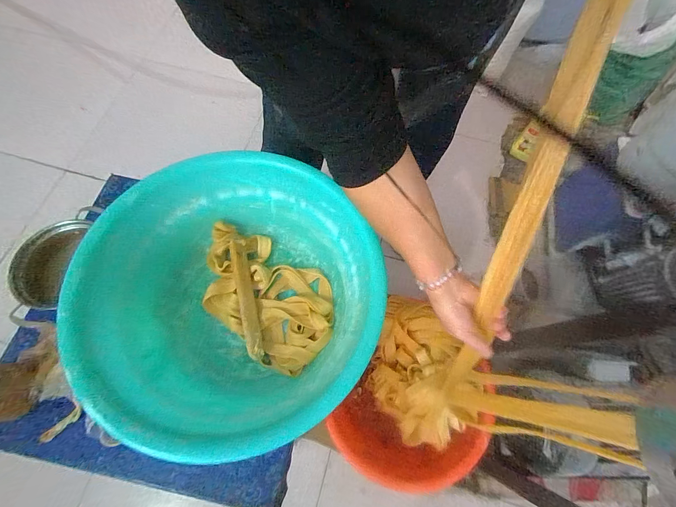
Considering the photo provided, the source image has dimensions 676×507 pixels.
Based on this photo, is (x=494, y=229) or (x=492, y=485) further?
(x=494, y=229)

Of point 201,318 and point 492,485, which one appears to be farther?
point 492,485

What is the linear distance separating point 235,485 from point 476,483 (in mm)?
702

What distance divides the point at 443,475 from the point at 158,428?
25.05 inches

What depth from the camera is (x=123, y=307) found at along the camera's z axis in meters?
0.48

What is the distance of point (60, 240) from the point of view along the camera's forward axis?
1.790 feet

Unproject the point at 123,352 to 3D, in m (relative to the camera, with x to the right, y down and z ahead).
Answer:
(-0.310, 0.143, 0.459)

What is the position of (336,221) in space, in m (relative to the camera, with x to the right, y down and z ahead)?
(-0.003, -0.052, 0.528)

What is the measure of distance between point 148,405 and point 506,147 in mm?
1347

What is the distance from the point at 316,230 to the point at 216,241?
183mm

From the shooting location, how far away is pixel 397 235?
1.358 feet

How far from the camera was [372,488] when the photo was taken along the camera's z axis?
0.86 meters

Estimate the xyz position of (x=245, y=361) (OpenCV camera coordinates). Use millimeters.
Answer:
(-160, 187, 548)

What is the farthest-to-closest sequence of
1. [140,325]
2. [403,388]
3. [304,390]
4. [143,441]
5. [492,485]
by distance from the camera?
[492,485], [403,388], [140,325], [304,390], [143,441]

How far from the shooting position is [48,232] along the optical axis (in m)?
0.54

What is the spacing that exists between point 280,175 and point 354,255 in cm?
18.0

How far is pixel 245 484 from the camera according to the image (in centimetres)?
47.8

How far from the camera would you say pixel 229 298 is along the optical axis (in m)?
0.57

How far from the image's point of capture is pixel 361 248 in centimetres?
48.7

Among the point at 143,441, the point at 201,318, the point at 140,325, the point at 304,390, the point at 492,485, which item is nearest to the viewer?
the point at 143,441

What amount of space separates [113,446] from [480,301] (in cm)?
59.0

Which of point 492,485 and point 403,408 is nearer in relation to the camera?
point 403,408

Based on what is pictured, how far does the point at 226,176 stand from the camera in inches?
21.20
